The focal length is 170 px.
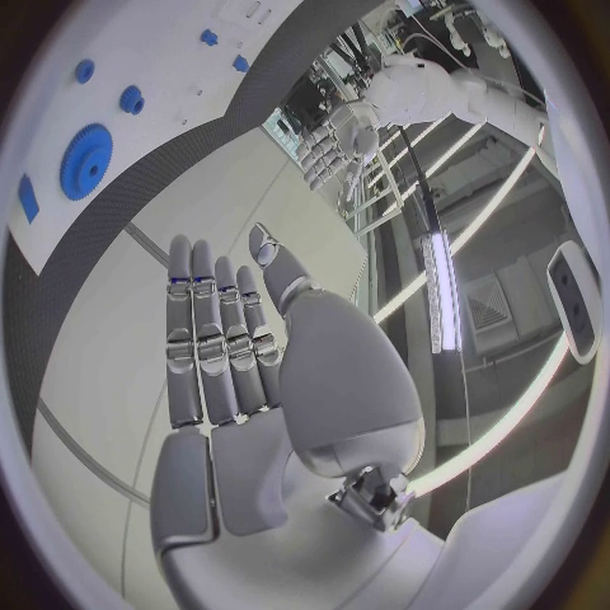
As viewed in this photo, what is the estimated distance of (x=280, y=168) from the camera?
1.132m

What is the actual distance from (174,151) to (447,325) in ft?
2.787

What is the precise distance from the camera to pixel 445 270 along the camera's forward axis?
19.41 inches

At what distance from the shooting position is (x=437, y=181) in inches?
94.71

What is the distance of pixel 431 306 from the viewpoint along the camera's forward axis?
20.37 inches

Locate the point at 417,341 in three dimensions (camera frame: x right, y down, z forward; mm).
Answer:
(1717, 420, 2093)

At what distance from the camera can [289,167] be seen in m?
1.176

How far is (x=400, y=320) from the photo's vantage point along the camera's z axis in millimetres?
2407

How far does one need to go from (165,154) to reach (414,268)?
2.914 m

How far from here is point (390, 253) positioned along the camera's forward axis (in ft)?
8.898

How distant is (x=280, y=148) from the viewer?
111.0 cm

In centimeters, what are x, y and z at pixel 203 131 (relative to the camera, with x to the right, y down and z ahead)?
(-20.2, -29.8, 26.2)

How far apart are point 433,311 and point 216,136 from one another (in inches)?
32.08

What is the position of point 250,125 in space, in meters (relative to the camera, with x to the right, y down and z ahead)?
(-0.165, -0.507, 0.463)

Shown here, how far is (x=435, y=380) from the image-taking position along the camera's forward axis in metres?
1.719
